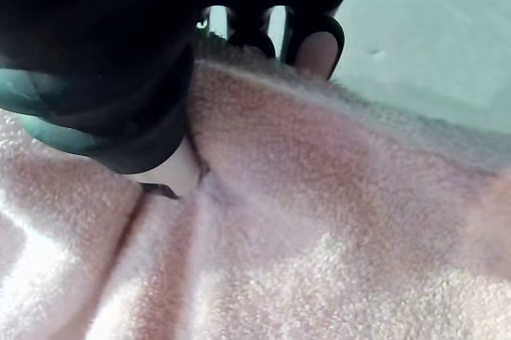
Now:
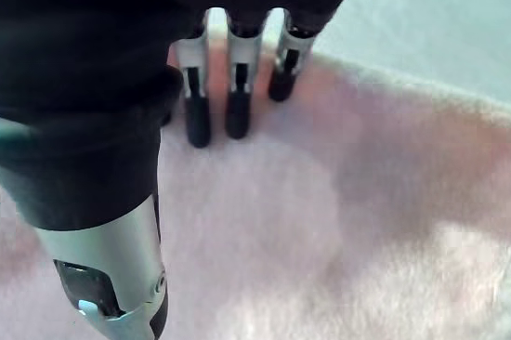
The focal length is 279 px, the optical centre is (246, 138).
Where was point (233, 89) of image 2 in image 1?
moved
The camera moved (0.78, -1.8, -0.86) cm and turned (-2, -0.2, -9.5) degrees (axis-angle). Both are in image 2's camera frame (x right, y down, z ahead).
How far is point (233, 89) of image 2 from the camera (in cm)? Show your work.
Match in image 1: it moved, so can't triangulate
Estimated depth ≈ 14.8 cm
